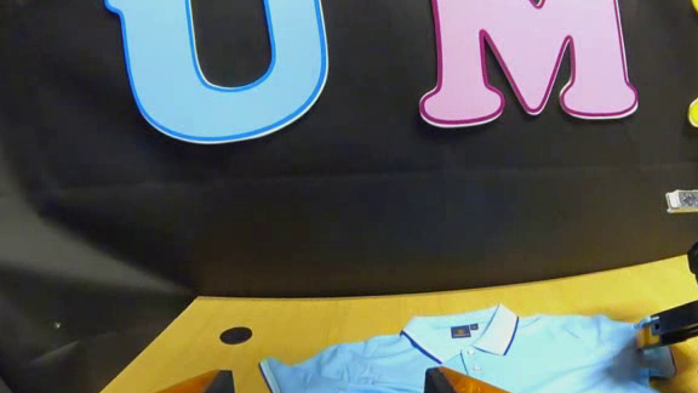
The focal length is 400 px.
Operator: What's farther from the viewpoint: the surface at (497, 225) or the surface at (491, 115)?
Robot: The surface at (497, 225)
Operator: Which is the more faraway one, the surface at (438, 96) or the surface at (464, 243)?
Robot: The surface at (464, 243)
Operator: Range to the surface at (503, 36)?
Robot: 45.7 cm
